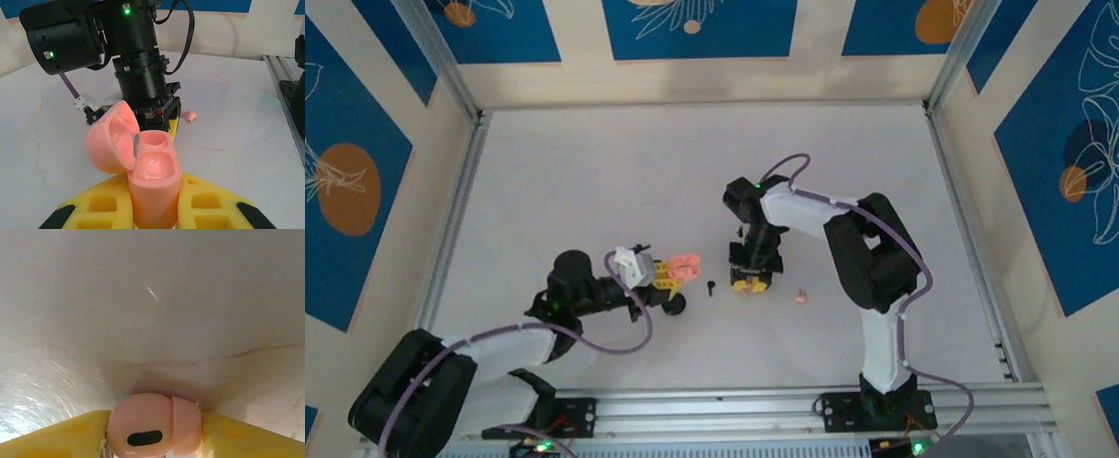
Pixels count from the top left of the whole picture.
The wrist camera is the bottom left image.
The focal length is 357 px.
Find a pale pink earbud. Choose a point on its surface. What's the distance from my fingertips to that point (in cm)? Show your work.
Where the fingertips would meet: at (156, 427), depth ≈ 9.4 cm
Pale pink earbud: at (153, 427), depth ≈ 7.7 cm
Forward = object depth − fingertip depth = 7.7 − 9.4 = -1.7 cm
Right of the fingertips ≈ -0.1 cm
Down from the fingertips ≈ -0.6 cm
Distance = √(forward² + right² + down²) = √((-1.7)² + (-0.1)² + (-0.6)²) = 1.8 cm
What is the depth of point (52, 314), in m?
0.072
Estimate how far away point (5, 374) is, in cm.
9.2
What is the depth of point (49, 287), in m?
0.067
